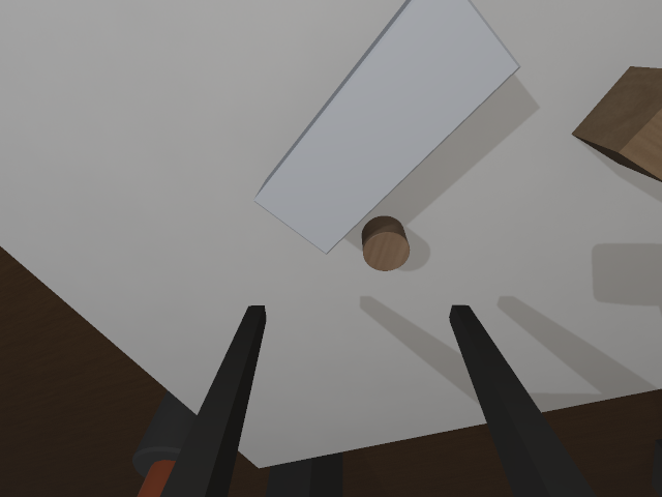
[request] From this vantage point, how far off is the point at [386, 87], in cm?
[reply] 13.1cm.
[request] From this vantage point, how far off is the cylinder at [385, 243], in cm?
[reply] 18.3cm.
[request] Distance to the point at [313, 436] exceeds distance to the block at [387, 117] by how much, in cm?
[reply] 19.8cm.
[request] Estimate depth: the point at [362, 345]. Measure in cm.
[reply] 25.9cm.
